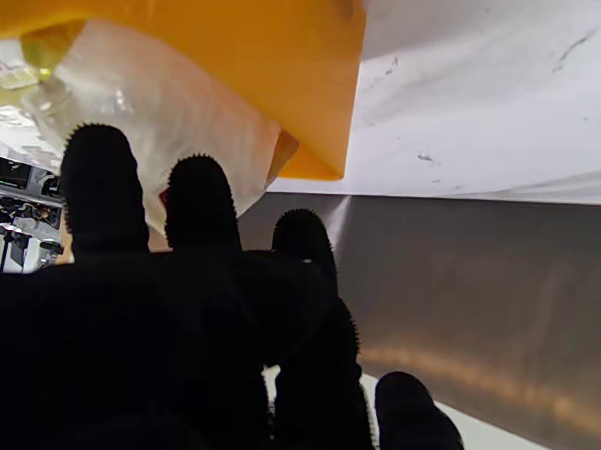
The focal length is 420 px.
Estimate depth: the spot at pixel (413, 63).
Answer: It's about 19.3 cm away.
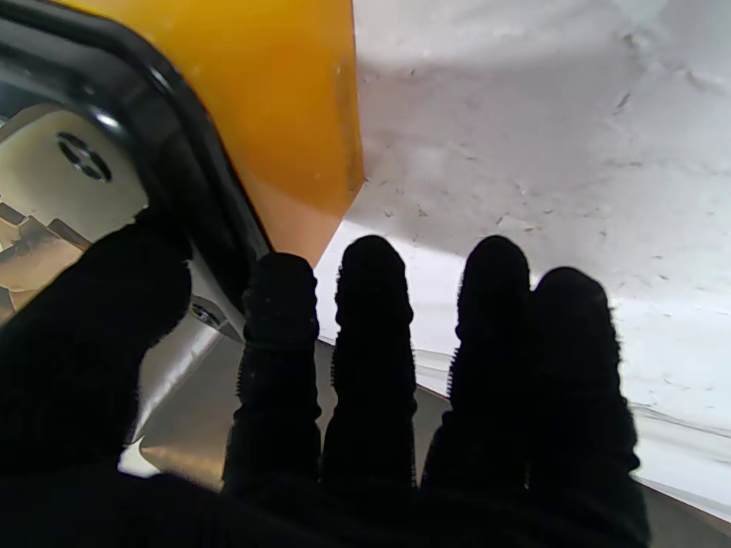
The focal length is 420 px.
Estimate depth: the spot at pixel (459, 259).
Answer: It's about 19.0 cm away.
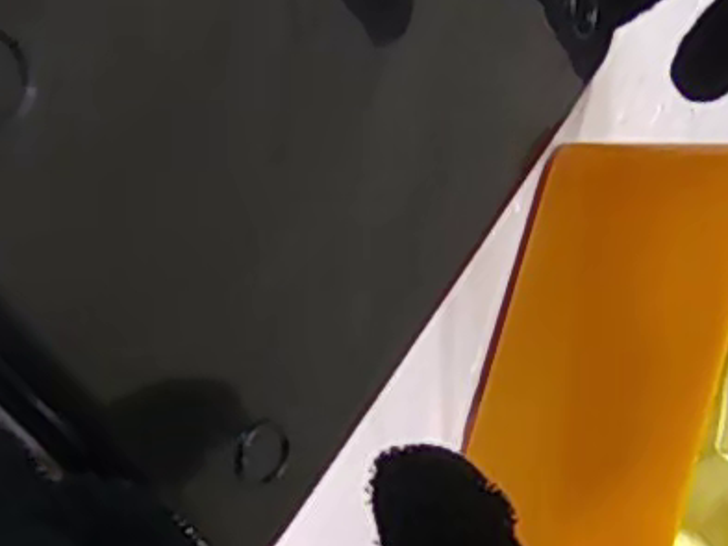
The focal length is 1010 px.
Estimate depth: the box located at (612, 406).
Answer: It's about 22.9 cm away.
